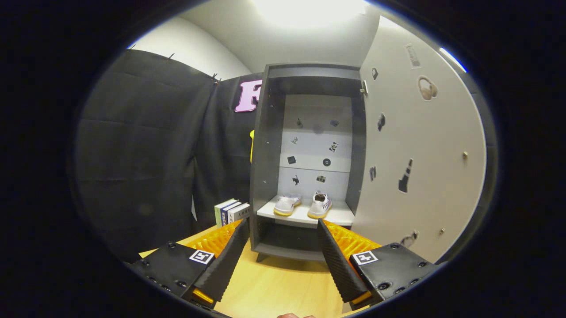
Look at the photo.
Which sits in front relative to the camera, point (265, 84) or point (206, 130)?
point (265, 84)
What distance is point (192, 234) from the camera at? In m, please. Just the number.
0.758
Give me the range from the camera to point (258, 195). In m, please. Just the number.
0.478
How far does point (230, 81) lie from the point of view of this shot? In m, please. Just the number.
0.832
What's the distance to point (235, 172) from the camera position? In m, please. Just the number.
0.777
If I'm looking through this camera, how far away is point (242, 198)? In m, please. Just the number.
0.768
